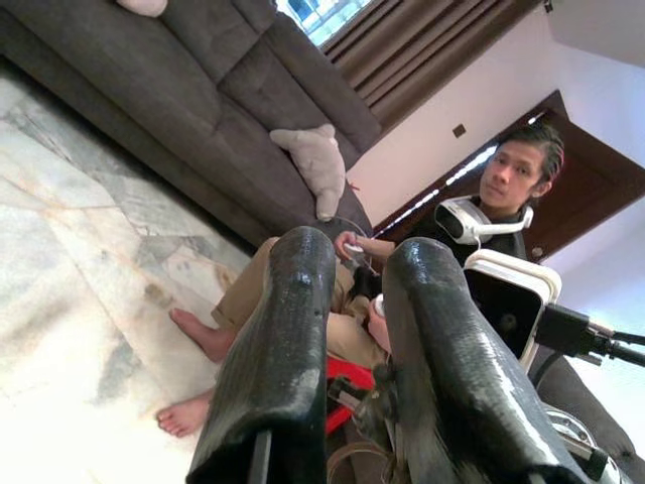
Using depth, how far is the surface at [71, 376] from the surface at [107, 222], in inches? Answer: 19.8 inches
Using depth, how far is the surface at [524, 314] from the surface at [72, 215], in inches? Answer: 48.3 inches
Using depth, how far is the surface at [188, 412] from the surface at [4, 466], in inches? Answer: 15.7 inches
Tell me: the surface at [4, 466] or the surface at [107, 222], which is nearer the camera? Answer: the surface at [4, 466]
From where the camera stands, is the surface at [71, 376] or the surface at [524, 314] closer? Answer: the surface at [524, 314]
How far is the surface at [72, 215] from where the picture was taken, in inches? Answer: 44.2 inches
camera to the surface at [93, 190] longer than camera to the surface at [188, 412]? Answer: yes
